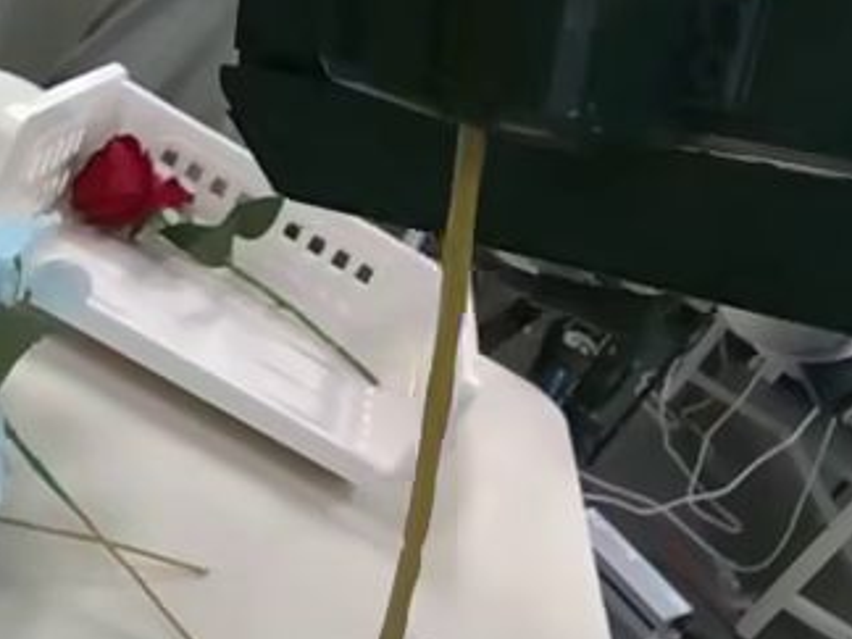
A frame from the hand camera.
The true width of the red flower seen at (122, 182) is 6.5 cm.
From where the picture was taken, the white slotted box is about 81.6 cm away.
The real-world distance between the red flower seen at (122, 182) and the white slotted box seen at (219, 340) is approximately 15.2 cm.
